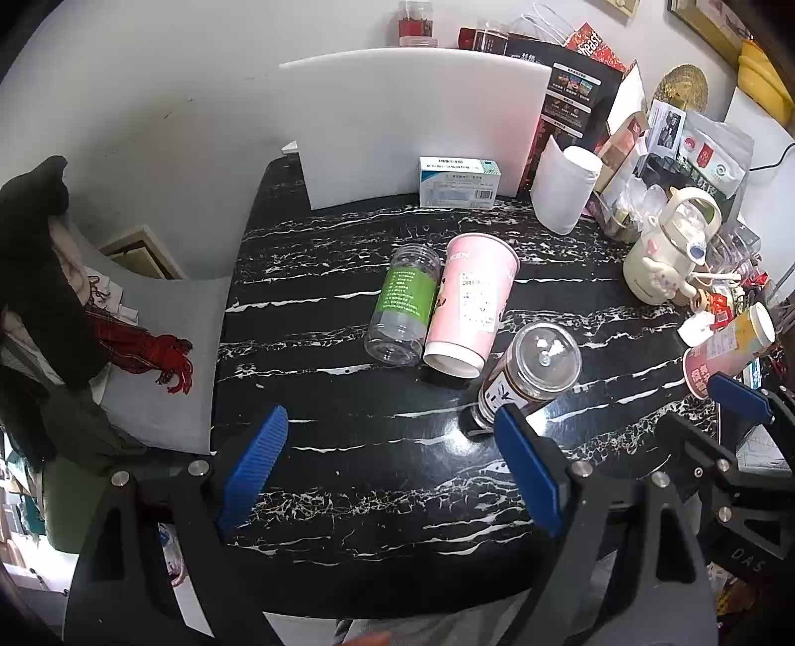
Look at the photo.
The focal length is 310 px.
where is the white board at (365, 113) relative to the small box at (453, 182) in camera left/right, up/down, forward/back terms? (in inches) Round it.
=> 5 to the left; 3 up; 3 back
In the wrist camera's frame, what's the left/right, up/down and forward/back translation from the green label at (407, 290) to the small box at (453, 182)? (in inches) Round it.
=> 3 to the right; 7 up; 4 forward
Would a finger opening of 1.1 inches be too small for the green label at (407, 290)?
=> Yes
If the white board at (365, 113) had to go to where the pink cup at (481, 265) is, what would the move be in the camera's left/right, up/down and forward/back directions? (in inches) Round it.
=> 5 to the right; 9 down; 2 back
